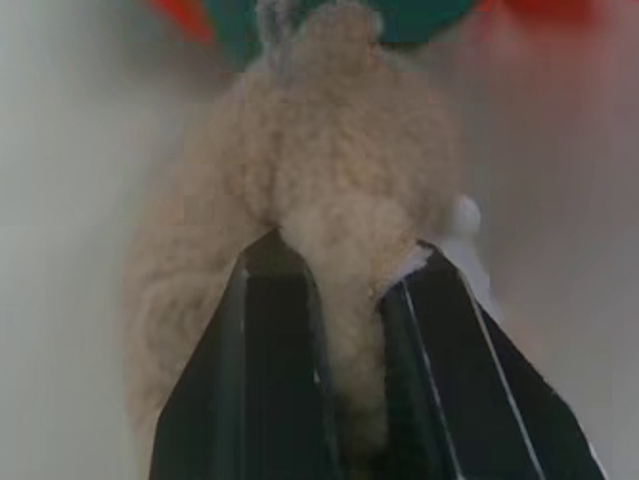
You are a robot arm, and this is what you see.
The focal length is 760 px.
(1) Work out how far point (182, 469) is from the camera's viewpoint. Use inches.
Solution: 2.4in
(2) What depth does the camera see point (175, 326) at (inches)?
Solution: 3.8in
(3) What is the direct line distance between point (182, 469) and point (324, 230) (inches)?
Solution: 1.1in
